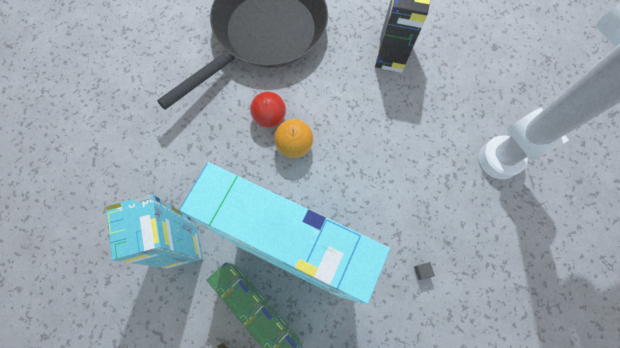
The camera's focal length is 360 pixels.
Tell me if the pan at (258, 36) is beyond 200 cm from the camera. Nope
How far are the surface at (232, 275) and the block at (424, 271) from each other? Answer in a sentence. The estimated distance from the block at (424, 271) to the surface at (232, 275) is 31.4 cm.
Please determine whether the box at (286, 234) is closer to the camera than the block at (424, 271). Yep
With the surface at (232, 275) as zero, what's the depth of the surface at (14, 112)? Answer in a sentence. The surface at (14, 112) is farther from the camera than the surface at (232, 275) by 17.9 cm.
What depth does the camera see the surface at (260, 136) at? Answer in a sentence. The surface at (260, 136) lies at roughly 70.4 cm from the camera.
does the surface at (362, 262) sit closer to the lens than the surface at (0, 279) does Yep
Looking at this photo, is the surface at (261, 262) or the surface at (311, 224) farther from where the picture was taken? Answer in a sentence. Between the surface at (261, 262) and the surface at (311, 224), the more distant from the lens is the surface at (261, 262).
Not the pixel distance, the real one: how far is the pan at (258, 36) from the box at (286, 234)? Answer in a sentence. The box at (286, 234) lies at a distance from the pan at (258, 36) of about 56.2 cm.
